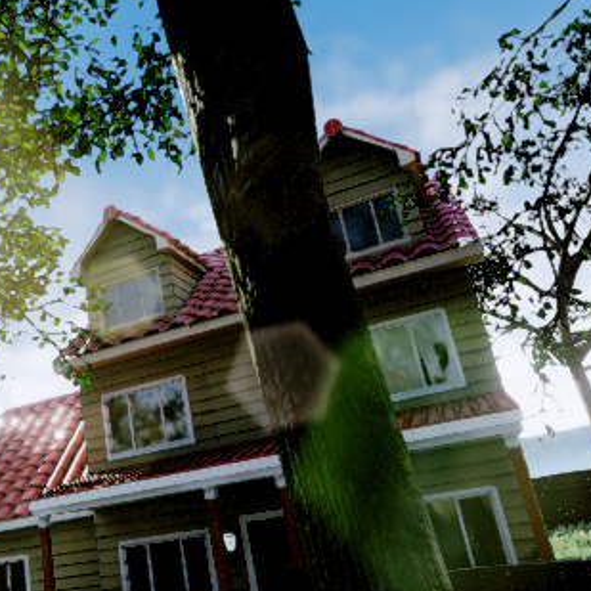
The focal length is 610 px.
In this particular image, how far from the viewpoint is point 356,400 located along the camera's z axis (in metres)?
2.57

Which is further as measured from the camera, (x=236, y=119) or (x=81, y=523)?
(x=81, y=523)

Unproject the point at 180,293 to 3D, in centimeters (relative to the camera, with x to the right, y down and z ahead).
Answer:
(-249, -2, 1290)

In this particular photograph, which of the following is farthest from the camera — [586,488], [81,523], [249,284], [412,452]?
[586,488]

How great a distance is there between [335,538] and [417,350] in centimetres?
888

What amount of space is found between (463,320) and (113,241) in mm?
7384

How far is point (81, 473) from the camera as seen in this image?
1347 cm

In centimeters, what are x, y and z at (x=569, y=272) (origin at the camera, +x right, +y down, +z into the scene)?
(893, -67, 2256)

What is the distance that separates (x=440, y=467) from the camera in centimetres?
1048

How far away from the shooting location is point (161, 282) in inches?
500

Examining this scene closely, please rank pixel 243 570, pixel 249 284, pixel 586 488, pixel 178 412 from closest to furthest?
pixel 249 284 < pixel 243 570 < pixel 178 412 < pixel 586 488

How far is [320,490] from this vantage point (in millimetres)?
2471

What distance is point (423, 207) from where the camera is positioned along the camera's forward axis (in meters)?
13.7

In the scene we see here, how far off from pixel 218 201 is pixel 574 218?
2012 centimetres

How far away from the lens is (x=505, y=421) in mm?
8514

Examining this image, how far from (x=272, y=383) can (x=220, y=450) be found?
348 inches

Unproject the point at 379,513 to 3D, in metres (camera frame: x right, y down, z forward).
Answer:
(0.31, 0.85, 2.43)

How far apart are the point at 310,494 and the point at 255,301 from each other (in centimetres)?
85

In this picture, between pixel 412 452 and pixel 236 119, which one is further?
pixel 412 452

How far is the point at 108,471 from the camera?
11754mm

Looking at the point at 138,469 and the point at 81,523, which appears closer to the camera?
the point at 138,469

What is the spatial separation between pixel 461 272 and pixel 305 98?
912 centimetres

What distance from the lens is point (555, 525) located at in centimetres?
2407
